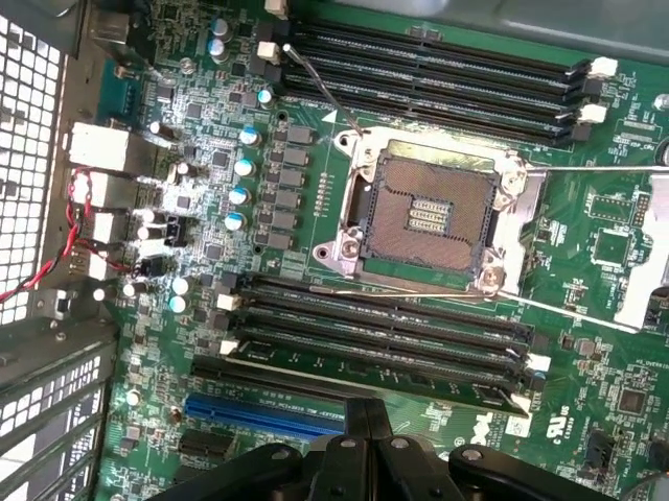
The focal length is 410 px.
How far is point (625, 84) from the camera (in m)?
0.20
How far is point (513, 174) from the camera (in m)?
0.20
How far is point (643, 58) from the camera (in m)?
0.19
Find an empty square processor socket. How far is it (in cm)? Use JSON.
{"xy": [427, 217], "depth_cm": 20.4}
